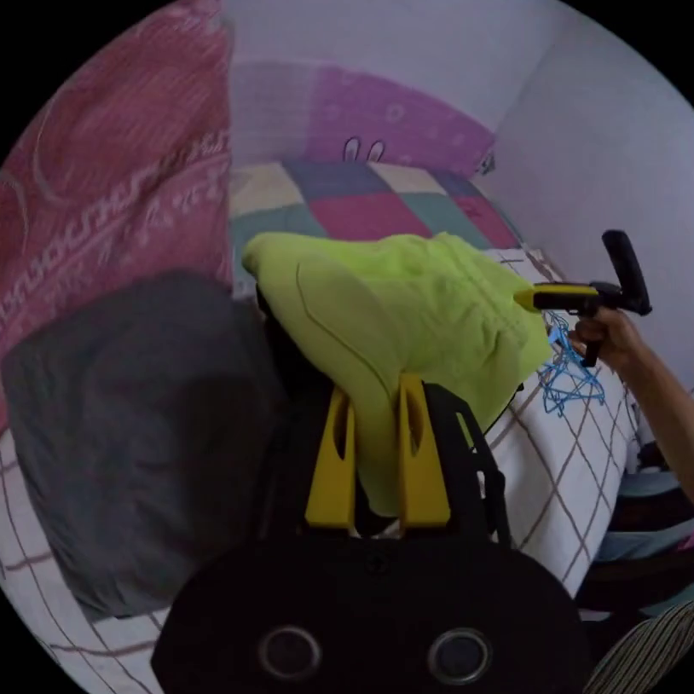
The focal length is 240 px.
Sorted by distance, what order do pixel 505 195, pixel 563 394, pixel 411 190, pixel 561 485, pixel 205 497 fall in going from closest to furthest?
pixel 205 497 < pixel 561 485 < pixel 563 394 < pixel 411 190 < pixel 505 195

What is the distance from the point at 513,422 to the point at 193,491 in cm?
54.4

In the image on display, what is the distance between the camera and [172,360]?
165 millimetres

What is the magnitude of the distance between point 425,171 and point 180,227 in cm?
122.7

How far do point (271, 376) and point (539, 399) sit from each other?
60.6cm

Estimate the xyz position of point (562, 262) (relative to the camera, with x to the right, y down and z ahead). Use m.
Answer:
(1.170, -0.526, 0.950)

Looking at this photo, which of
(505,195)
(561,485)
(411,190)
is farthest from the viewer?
(505,195)

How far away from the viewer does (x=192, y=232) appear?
0.27 metres

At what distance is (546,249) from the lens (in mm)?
1006

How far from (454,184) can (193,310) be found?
54.94 inches

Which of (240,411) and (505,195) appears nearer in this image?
(240,411)

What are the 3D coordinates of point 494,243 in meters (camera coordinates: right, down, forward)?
(0.629, -0.479, 0.883)

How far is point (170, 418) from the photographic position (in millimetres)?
141

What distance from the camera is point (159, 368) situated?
0.517 ft

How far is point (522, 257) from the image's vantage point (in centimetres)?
91.0

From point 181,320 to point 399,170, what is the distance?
45.17 inches

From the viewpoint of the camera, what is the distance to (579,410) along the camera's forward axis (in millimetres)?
482

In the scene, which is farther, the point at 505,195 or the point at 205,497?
the point at 505,195

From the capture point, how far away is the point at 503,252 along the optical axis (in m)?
0.86

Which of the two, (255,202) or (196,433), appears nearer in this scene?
(196,433)

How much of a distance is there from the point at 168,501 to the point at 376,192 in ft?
3.14

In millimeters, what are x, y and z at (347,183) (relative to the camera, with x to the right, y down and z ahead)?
(-10, -582, 752)

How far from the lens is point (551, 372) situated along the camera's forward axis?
51.9 centimetres
